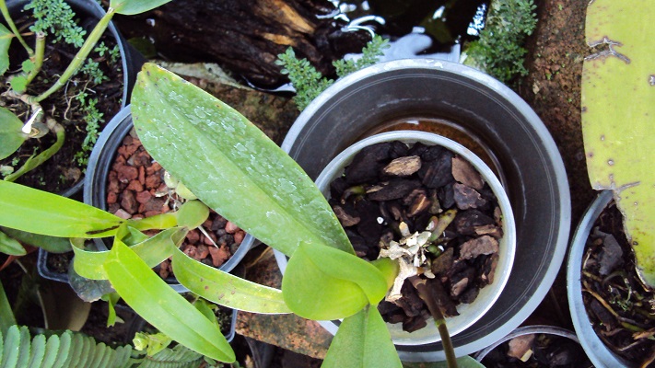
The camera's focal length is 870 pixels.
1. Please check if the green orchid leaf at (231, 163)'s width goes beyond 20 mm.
Yes.
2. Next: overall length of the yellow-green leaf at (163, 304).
Roughly 91 mm.
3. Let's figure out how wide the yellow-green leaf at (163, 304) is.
Best guess: 23 mm.
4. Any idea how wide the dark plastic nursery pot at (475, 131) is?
That'd be about 181 mm.
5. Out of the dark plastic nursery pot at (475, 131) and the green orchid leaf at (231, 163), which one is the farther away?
The dark plastic nursery pot.
